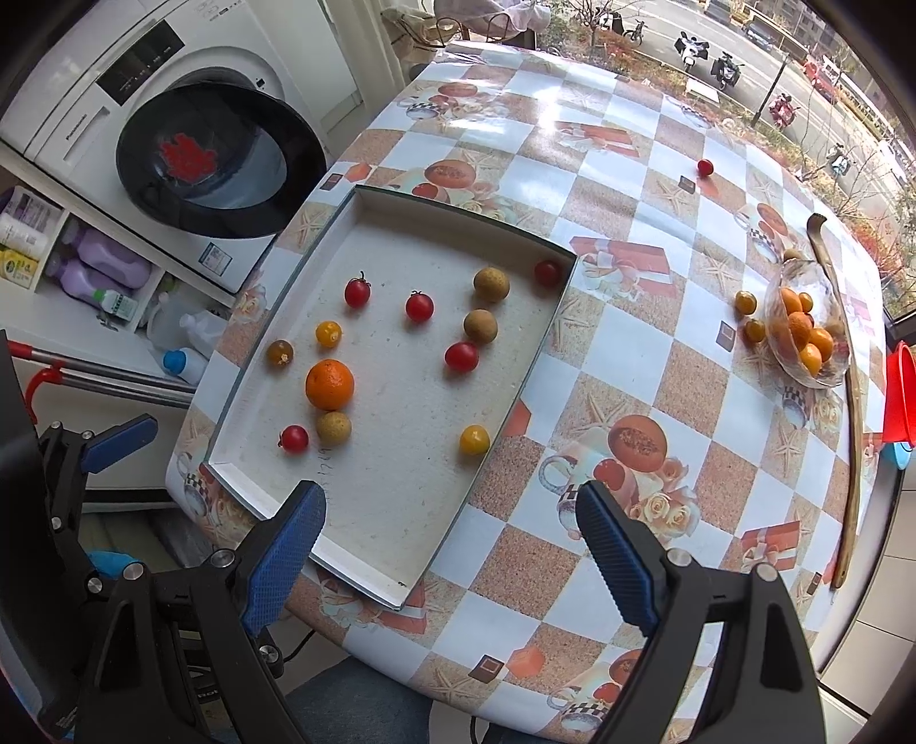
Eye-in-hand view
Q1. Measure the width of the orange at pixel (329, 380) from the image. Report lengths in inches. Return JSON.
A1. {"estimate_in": 1.5}

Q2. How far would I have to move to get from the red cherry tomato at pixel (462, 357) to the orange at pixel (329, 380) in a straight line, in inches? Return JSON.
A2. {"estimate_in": 3.8}

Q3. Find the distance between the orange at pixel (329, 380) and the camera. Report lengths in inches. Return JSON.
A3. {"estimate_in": 9.6}

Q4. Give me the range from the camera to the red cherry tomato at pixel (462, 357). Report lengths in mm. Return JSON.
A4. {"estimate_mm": 249}

